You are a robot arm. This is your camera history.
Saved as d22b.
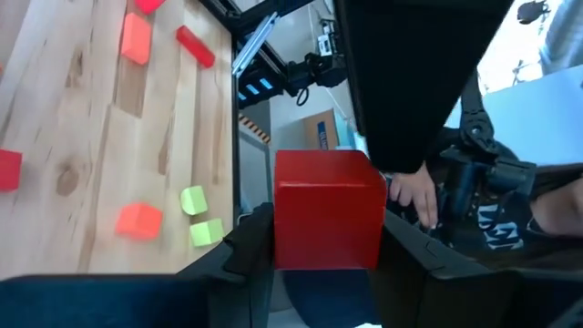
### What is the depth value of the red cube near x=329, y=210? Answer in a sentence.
I'd estimate 0.08 meters.

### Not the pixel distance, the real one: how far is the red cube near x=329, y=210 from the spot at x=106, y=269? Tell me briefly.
roughly 0.30 meters

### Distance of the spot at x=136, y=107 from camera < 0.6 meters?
Yes

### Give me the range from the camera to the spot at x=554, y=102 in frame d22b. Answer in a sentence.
The depth is 2.30 meters.

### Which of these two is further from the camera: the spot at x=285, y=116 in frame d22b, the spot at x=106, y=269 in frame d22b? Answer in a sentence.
That's the spot at x=285, y=116 in frame d22b.

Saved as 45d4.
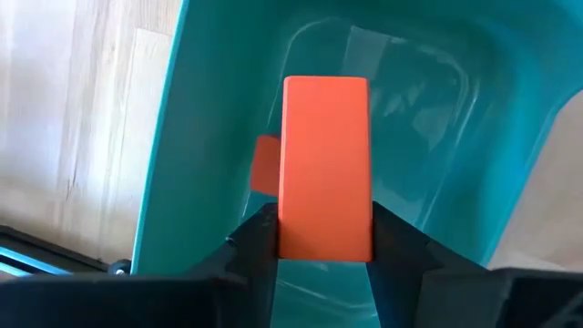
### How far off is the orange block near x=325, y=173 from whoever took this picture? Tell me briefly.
Close to 0.09 meters.

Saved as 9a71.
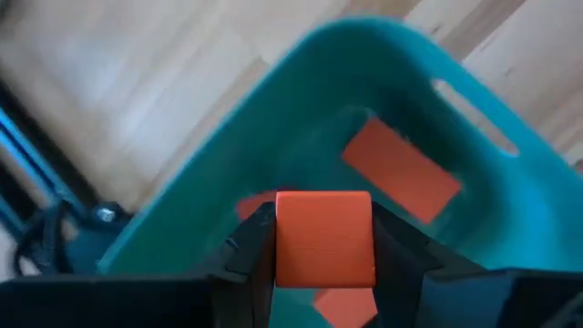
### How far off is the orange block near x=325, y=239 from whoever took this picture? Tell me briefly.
Estimated at 0.09 meters.

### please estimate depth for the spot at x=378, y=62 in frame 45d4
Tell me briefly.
Roughly 0.17 meters from the viewpoint.

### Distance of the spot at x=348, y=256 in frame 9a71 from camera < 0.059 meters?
No

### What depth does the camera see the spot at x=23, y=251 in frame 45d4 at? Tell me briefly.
Somewhere near 0.22 meters.

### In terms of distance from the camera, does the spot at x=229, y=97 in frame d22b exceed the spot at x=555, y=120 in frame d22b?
No

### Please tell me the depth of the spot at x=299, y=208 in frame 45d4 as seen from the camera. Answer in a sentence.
It's about 0.09 meters away.

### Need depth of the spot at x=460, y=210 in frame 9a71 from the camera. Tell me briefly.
0.18 meters or so.

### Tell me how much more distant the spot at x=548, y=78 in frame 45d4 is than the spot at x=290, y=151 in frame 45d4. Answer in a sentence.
That's about 0.03 meters.

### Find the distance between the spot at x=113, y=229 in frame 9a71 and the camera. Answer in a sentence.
The depth is 0.22 meters.

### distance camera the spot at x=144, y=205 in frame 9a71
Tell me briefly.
About 0.24 meters.

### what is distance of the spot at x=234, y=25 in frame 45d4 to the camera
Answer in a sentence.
The spot at x=234, y=25 in frame 45d4 sits about 0.13 meters away.

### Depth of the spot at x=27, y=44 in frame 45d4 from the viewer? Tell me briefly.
Somewhere near 0.20 meters.

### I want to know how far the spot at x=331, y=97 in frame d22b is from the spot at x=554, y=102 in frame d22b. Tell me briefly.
approx 1.99 meters

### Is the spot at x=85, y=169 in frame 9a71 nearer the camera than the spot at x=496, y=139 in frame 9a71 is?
No

